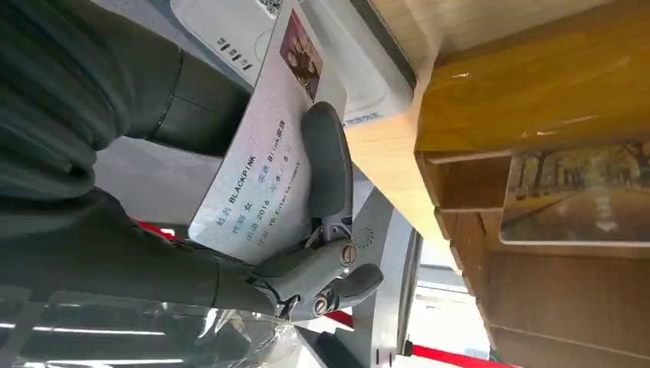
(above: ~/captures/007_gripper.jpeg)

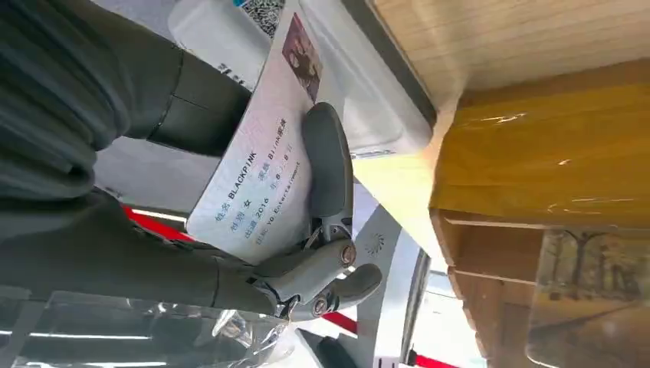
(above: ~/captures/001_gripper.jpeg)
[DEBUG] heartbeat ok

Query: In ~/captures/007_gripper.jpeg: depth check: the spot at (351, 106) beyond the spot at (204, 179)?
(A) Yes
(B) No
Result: B
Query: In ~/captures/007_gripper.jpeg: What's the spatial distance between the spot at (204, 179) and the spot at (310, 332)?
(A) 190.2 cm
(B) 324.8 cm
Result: A
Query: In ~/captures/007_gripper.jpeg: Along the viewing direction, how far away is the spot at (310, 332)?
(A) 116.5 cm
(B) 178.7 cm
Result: A
